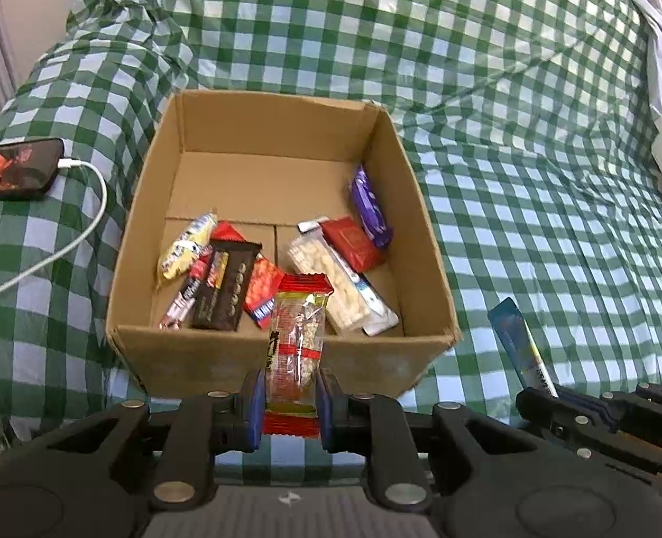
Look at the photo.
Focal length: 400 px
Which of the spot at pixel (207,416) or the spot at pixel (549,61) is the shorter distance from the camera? The spot at pixel (207,416)
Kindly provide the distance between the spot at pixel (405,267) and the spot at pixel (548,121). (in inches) 24.3 inches
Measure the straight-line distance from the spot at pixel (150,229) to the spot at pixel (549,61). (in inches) 33.1 inches
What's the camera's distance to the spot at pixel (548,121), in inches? 29.1 inches
